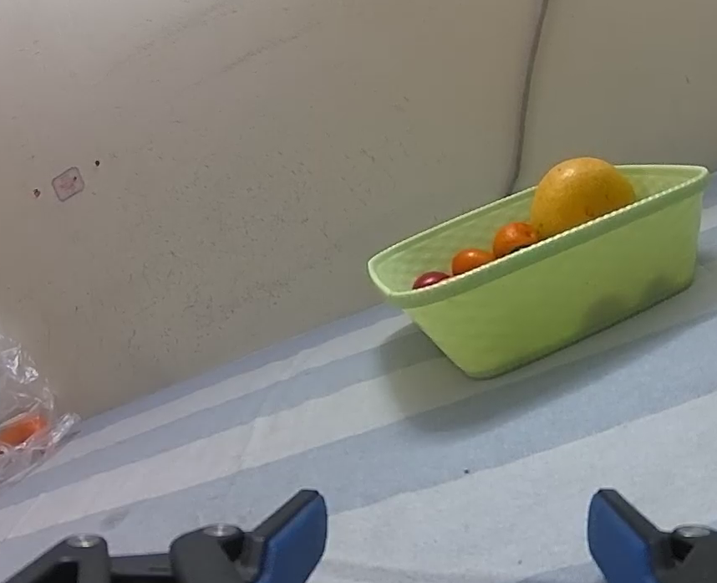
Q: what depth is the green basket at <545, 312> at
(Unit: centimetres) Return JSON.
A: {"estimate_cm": 26.6}
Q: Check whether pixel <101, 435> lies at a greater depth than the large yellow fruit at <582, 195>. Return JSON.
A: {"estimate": true}
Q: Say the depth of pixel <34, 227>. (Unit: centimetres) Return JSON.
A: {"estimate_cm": 55.8}
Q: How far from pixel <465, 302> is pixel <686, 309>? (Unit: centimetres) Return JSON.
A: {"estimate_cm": 10.5}
